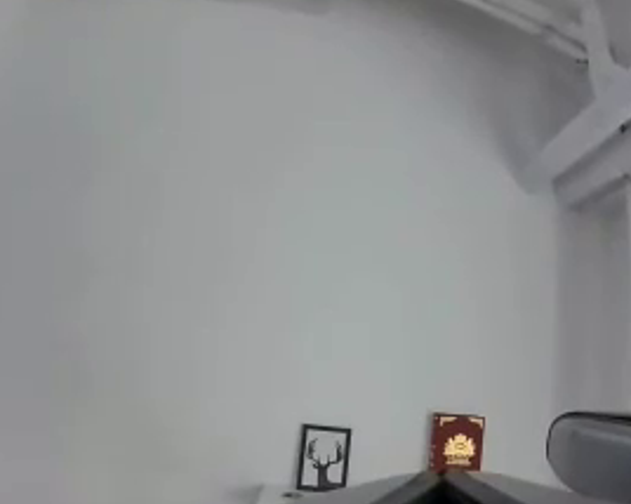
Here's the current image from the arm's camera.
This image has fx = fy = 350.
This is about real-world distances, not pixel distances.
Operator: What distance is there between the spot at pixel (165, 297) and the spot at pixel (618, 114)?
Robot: Around 59.5 in.
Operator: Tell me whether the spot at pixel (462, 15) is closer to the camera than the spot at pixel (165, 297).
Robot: No.
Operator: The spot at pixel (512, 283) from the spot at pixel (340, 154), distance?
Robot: Around 31.8 in.
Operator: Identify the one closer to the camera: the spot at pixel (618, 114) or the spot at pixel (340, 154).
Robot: The spot at pixel (618, 114).
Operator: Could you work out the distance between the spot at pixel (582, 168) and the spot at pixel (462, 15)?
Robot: Around 43.3 in.
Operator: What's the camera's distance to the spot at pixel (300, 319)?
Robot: Around 44.6 in.
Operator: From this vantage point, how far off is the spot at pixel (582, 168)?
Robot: Around 45.0 in.
